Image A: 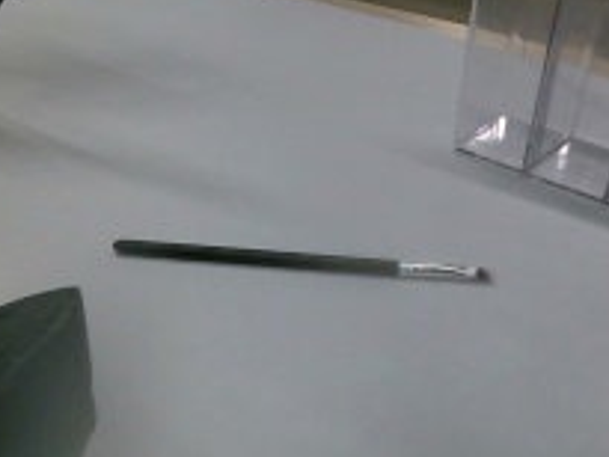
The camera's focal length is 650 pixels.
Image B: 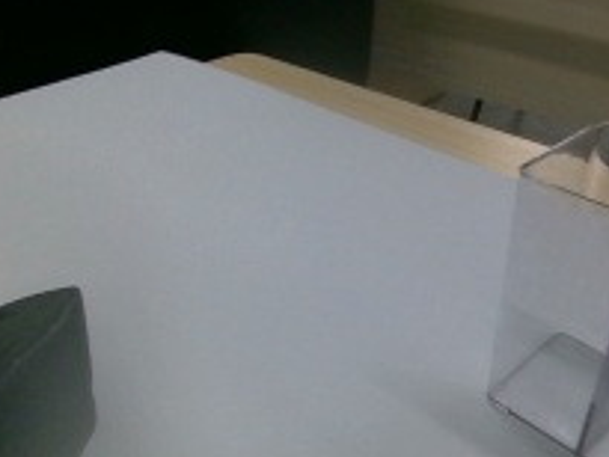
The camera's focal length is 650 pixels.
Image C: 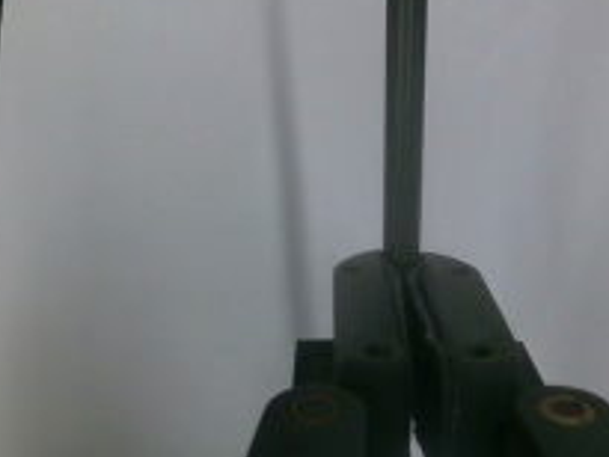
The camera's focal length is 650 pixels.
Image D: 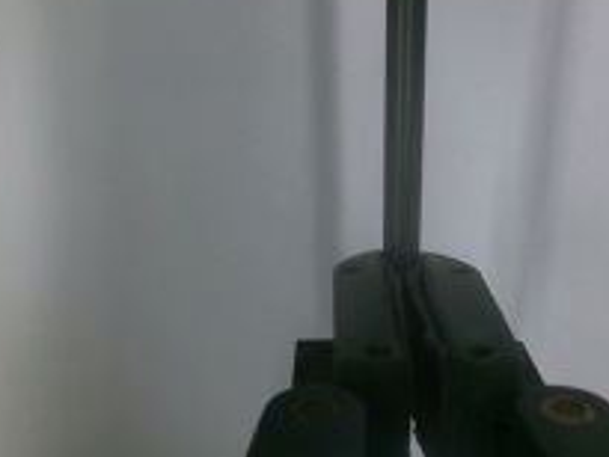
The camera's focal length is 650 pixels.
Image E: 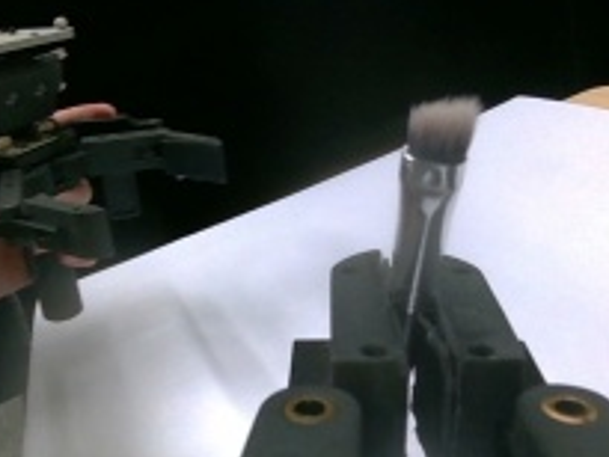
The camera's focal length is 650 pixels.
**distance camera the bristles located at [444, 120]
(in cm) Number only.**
7.8

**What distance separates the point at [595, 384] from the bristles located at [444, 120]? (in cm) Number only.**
23.8

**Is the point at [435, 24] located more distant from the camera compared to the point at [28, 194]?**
Yes.

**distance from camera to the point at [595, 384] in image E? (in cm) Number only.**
27.2

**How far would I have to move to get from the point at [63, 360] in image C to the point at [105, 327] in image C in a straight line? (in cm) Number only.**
1.4

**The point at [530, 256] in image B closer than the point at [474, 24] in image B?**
Yes.

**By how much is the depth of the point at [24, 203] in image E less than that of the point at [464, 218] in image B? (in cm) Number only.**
8.0

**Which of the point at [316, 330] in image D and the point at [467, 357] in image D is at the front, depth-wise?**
point at [467, 357] in image D

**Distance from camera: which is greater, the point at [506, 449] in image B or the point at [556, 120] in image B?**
point at [556, 120] in image B

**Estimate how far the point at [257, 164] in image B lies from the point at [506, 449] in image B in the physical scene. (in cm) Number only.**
25.8

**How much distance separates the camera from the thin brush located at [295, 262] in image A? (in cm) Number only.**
25.7

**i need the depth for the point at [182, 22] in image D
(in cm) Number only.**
15.5

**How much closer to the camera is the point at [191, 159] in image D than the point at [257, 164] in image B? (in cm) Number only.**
27.4

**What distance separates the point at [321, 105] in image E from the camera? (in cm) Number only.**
124.4

